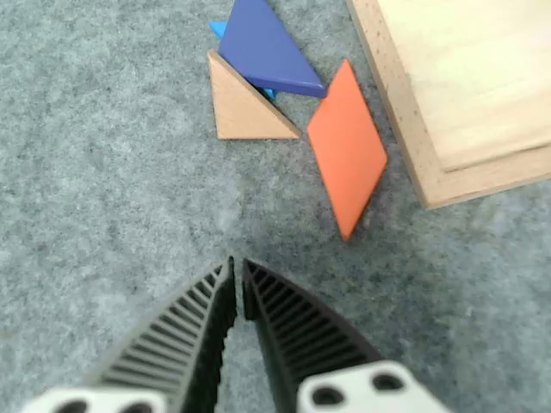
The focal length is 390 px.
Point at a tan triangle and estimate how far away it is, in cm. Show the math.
Position in the image: (244, 110)
Endpoints: (217, 133), (257, 90)
Apparent size = sqrt((257 - 217)**2 + (133 - 90)**2) = 59 px
Physical size ~ 2.2 cm
Depth = focal length * physical size / apparent size = 390 * 2.2 / 59 = 14.5 cm
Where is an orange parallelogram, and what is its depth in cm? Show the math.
Position in the image: (348, 159)
Endpoints: (315, 159), (380, 137)
Apparent size = sqrt((380 - 315)**2 + (159 - 137)**2) = 69 px
Physical size ~ 2.4 cm
Depth = focal length * physical size / apparent size = 390 * 2.4 / 69 = 13.6 cm
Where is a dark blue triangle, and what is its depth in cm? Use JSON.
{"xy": [267, 47], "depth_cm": 15.6}
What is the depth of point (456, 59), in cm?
14.3
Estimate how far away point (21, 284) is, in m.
0.15
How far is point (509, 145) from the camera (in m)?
0.13
